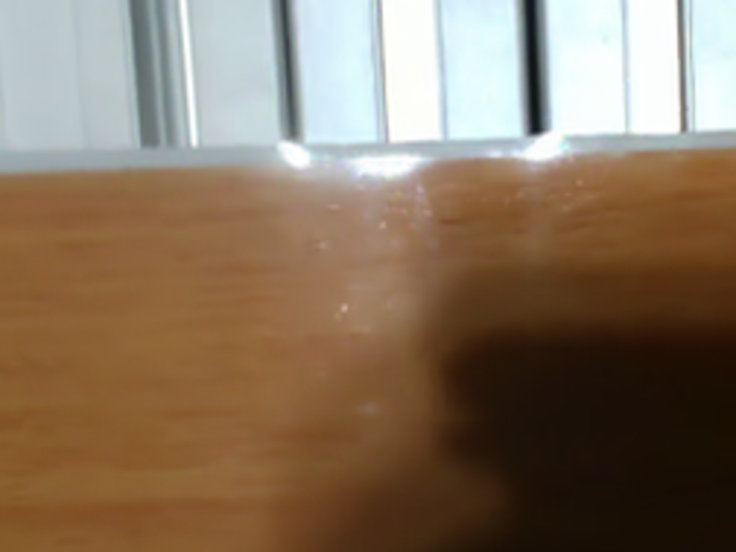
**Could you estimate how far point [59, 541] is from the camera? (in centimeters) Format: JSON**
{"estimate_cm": 26}

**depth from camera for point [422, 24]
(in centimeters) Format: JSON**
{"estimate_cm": 25}

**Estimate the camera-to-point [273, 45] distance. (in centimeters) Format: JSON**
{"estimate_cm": 25}

